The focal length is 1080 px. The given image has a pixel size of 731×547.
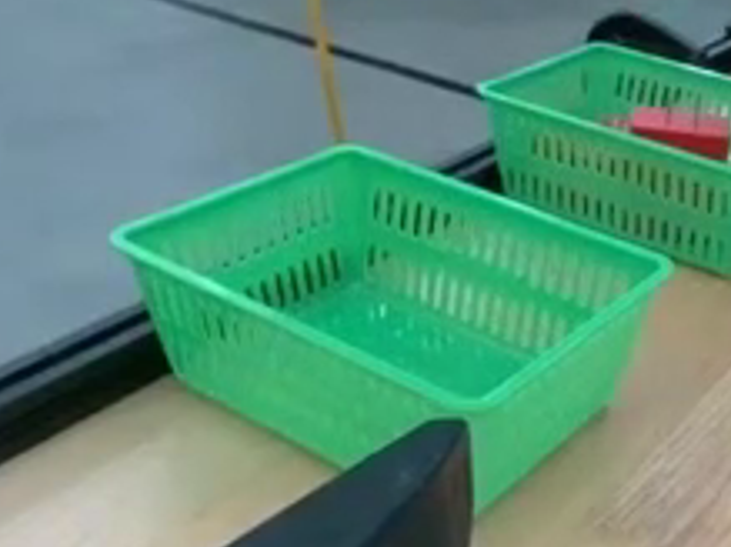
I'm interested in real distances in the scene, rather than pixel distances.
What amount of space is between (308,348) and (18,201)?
224.7 cm

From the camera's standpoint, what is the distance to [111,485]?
13.89 inches

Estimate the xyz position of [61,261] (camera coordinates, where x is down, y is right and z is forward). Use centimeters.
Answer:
(-2.2, -54.1, 222.1)

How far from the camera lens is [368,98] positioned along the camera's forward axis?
9.894 feet

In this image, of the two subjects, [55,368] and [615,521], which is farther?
[55,368]

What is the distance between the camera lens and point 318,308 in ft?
1.415

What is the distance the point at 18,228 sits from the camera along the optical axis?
2.350 meters

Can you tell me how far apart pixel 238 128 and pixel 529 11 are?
145.0 cm

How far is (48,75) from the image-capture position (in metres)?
3.132

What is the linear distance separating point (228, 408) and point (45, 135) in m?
2.502

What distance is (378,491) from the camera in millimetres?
90

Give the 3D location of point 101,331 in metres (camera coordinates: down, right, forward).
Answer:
(0.020, -0.084, 0.397)

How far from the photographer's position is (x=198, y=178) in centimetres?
255.3

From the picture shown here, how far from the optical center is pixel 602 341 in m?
0.335

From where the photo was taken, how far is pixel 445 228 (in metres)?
0.410

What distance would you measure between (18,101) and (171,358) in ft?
8.951

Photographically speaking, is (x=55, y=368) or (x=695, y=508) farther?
(x=55, y=368)

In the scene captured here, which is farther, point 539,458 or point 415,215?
point 415,215

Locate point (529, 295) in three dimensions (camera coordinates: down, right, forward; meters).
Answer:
(0.008, 0.059, 0.392)

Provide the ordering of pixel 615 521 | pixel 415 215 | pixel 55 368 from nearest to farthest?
pixel 615 521 → pixel 55 368 → pixel 415 215

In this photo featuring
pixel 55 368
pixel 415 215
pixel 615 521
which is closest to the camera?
pixel 615 521

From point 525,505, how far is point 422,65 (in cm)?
302.7

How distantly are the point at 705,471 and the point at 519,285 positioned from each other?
0.097m
